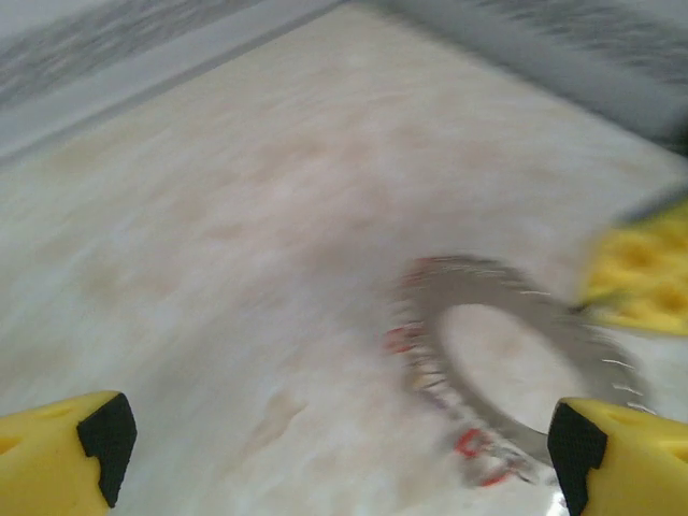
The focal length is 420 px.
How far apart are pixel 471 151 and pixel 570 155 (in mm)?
131

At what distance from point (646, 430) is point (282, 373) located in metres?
0.314

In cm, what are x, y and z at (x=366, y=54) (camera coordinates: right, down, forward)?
(4.5, -32.1, 65.3)

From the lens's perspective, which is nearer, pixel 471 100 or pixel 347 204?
pixel 347 204

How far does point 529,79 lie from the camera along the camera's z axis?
646 mm

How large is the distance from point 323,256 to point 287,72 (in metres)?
0.329

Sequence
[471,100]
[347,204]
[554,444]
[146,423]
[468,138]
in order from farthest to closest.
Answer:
[471,100]
[468,138]
[347,204]
[146,423]
[554,444]

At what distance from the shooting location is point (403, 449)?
1.091 feet

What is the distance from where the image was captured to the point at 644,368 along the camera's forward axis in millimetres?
381

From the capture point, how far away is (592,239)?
46.4 centimetres

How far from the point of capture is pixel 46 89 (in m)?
0.502

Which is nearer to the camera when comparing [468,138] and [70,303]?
[70,303]

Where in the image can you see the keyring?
[487, 286]

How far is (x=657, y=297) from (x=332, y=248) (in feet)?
1.023

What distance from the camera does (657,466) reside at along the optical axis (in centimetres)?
6.4

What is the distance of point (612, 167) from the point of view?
53.5 cm

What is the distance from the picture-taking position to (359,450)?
1.085ft

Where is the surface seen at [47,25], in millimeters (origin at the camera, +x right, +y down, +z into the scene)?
(-323, -264, 467)
